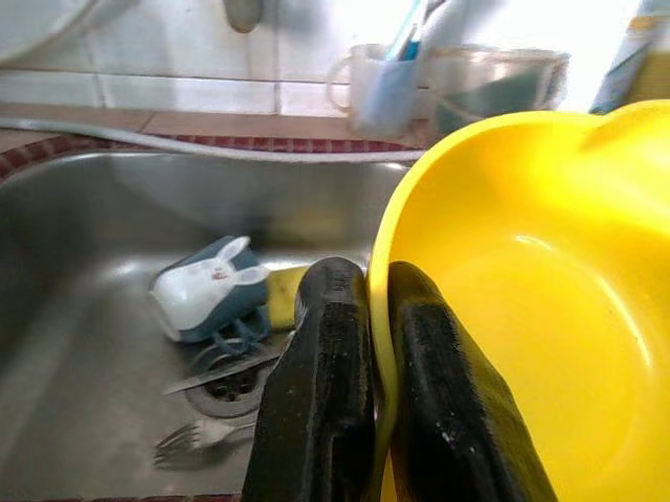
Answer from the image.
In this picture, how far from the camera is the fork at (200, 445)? approximately 13.5 in
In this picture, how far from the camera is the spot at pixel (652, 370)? approximately 5.3 in
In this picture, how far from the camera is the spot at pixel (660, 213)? approximately 5.0 in
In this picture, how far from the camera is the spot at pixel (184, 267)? approximately 15.5 in
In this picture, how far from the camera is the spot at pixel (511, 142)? approximately 4.4 in
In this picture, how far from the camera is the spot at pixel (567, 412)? approximately 5.2 in
